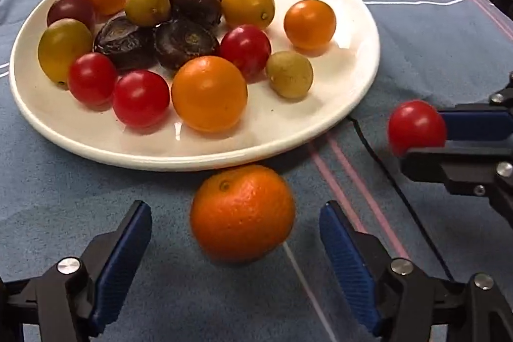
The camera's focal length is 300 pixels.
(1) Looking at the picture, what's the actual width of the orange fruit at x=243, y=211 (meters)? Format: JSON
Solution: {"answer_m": 0.042}
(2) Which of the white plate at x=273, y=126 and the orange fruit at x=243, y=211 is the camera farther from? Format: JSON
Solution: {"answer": "white plate"}
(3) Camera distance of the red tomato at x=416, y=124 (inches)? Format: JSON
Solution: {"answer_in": 4.5}
